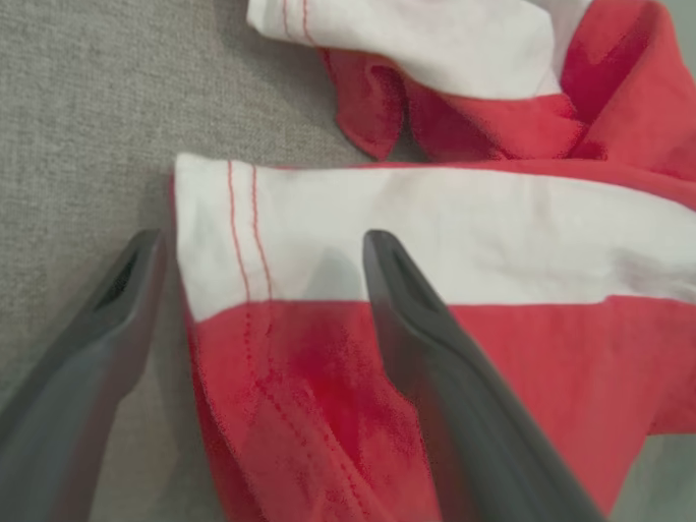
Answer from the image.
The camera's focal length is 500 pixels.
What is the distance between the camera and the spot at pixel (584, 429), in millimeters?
155mm.
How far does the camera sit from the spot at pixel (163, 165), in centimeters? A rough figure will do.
11cm.
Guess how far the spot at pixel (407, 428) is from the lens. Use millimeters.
121mm.
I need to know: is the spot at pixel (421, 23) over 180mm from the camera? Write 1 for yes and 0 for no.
0
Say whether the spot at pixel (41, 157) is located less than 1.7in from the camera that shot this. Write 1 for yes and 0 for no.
0
